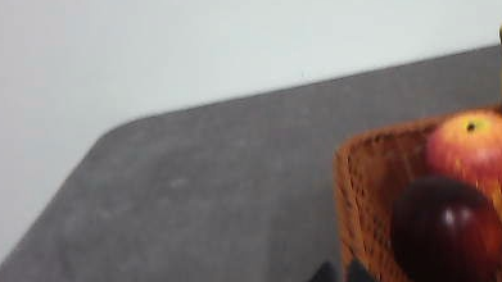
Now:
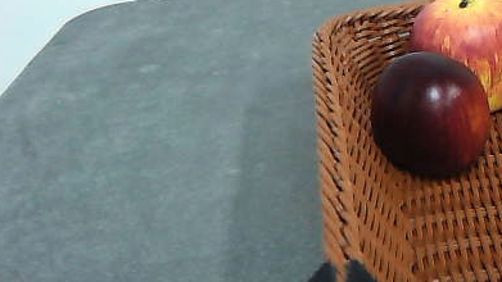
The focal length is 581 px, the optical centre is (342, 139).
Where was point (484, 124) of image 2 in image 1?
[498, 243]
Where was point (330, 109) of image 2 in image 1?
[352, 234]
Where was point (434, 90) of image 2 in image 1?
[448, 213]
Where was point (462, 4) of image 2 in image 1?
[470, 128]
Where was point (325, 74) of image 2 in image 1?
[345, 197]
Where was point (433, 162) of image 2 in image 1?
[452, 279]
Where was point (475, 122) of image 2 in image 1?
[489, 242]
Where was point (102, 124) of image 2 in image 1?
[136, 242]
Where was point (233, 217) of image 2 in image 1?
out of view
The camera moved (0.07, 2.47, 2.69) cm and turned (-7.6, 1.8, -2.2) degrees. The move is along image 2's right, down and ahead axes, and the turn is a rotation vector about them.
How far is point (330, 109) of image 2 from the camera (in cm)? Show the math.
Match in image 1: (352, 234)
Lens distortion: small
With the camera's turn undone = (352, 234) rotated by (7.6, -1.8, 2.2) degrees = (332, 156)
Shift in y = 156 - 109 = 47 px
Pixels from centre = 156 - 139 = 17 px
Depth = (focal length * move down - pixels from centre * move ahead) / shift = (581 * 2.47 - 17 * 2.69) / 47 = (1435.07 - 45.73) / 47 = 1389.34 / 47 = 29.6 cm
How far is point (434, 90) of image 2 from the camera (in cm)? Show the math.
Match in image 1: (448, 213)
Lens distortion: small
With the camera's turn undone = (448, 213) rotated by (7.6, -1.8, 2.2) degrees = (427, 139)
Shift in y = 139 - 90 = 49 px
Pixels from centre = 139 - 139 = 0 px
Depth = (focal length * move down - pixels from centre * move ahead) / shift = (581 * 2.47 - 0 * 2.69) / 49 = (1435.07 - 0) / 49 = 1435.07 / 49 = 29.3 cm
